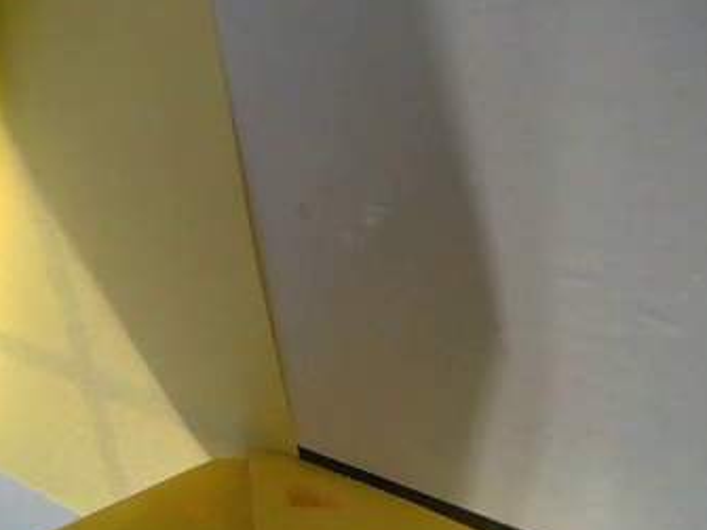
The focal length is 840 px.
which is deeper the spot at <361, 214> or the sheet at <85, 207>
Of the pair the spot at <361, 214> and the sheet at <85, 207>, the one farther out is the sheet at <85, 207>.
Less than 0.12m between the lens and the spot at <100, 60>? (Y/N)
Y.
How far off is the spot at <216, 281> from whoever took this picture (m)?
The z-distance from the camera to the spot at <216, 281> is 0.084m.
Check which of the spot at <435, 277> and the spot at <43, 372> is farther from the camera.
Between the spot at <435, 277> and the spot at <43, 372>, the more distant from the lens is the spot at <43, 372>.
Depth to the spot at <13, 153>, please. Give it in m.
The distance between the camera and the spot at <13, 153> comes out to 0.093m.
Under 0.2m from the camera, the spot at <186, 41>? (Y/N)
Y.
